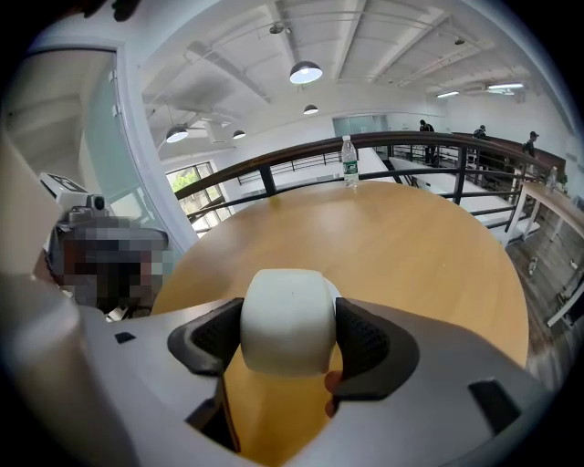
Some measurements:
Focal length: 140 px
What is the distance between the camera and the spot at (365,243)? Estimated at 291 mm.
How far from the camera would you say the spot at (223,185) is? Roughly 5307 mm from the viewpoint.
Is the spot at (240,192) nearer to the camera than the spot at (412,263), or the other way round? The spot at (412,263) is closest.
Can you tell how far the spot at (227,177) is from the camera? Roughly 823 mm from the viewpoint.
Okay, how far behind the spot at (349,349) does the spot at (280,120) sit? Around 4499 mm, I think.
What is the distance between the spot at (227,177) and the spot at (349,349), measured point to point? That's roughly 973 mm.
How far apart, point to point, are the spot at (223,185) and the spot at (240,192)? 944 mm
